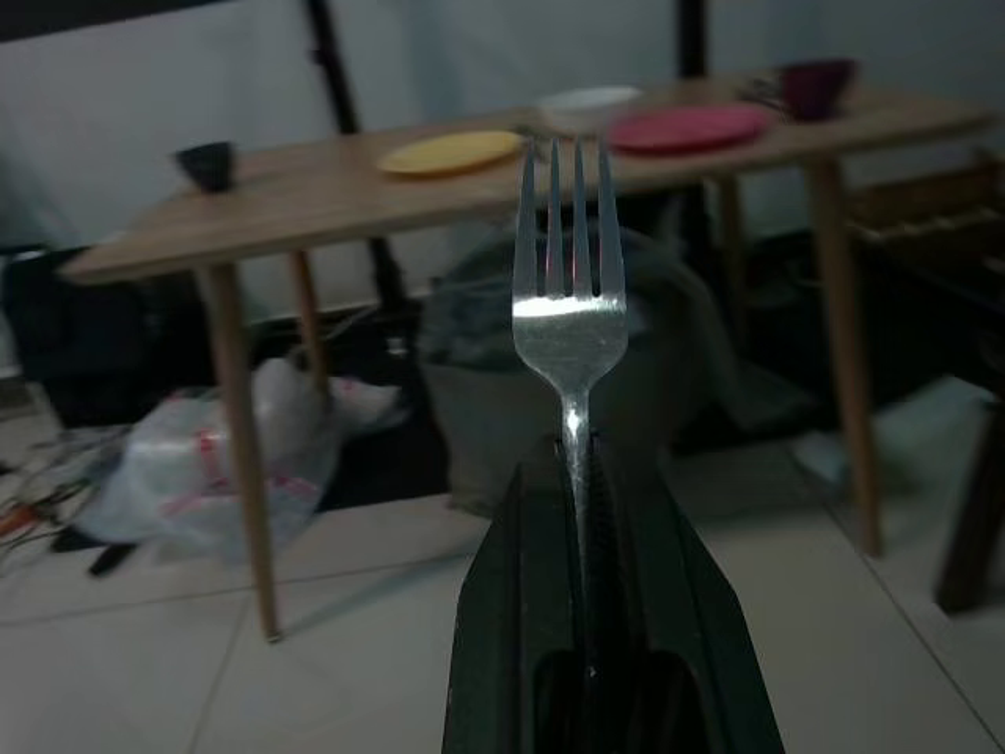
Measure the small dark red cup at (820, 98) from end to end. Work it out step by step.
Physical size ≈ 6.8 cm
Opposite edges: (817, 62), (823, 118)
Size in pixels = √((823 - 817)² + (118 - 62)²) = 56 px
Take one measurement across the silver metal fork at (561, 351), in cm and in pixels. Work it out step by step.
Physical size ≈ 1.9 cm
Opposite edges: (518, 353), (625, 349)
Size in pixels = √((625 - 518)² + (353 - 349)²) = 107 px
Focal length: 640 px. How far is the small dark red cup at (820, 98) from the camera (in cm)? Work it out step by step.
Depth = focal length · physical size / size in pixels = 640 · 6.8 / 56 = 77.7 cm
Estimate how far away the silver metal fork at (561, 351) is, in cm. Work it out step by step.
Depth = focal length · physical size / size in pixels = 640 · 1.9 / 107 = 11.4 cm
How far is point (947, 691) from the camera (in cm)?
79.0
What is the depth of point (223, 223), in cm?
78.7
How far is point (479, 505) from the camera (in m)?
1.15
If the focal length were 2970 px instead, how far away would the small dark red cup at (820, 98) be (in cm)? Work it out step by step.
Depth = focal length · physical size / size in pixels = 2970 · 6.8 / 56 = 360.6 cm
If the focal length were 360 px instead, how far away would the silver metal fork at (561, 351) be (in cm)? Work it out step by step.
Depth = focal length · physical size / size in pixels = 360 · 1.9 / 107 = 6.4 cm
